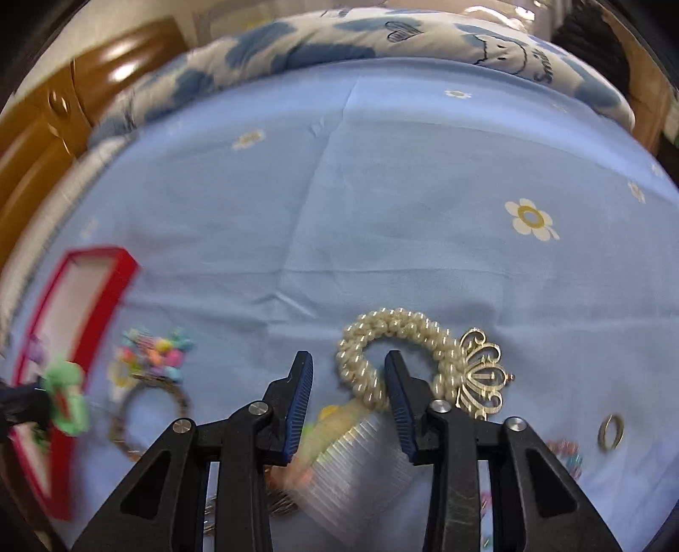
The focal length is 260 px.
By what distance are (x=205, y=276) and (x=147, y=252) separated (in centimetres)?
10.2

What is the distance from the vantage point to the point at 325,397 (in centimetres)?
12.3

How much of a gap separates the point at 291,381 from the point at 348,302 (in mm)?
63

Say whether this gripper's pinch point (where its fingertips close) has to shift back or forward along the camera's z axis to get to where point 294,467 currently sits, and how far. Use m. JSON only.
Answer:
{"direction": "back", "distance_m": 0.027}

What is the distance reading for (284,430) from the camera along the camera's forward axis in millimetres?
72

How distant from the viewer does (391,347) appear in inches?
5.22

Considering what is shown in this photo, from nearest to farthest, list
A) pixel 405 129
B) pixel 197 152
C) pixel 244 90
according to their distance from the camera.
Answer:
1. pixel 405 129
2. pixel 197 152
3. pixel 244 90

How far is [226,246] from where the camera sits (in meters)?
0.186

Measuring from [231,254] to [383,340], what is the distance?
126 millimetres

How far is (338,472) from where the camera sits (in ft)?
0.333

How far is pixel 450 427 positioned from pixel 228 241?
191 millimetres

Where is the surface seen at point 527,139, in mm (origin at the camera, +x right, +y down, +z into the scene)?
(237, -198, 235)

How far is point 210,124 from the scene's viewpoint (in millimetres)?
361

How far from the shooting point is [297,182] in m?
0.214

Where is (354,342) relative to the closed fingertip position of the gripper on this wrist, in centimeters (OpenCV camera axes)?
(0.4, -1.1, 0.2)

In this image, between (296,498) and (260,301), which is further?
(260,301)

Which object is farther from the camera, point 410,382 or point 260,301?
point 260,301

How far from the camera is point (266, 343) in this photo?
141 millimetres

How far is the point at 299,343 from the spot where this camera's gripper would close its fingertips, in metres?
0.029

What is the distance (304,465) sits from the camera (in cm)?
10.3

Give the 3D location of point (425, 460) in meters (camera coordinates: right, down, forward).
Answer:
(0.025, 0.052, 0.066)

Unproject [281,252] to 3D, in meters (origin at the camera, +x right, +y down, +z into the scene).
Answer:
(-0.044, -0.027, 0.174)

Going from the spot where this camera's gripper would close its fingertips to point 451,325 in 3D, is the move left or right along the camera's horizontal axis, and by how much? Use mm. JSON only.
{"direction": "right", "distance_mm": 57}

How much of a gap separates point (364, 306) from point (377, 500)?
0.339ft

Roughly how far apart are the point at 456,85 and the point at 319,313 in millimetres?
508

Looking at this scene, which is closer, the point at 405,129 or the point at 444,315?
the point at 444,315

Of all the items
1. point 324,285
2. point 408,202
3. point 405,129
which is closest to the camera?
point 324,285
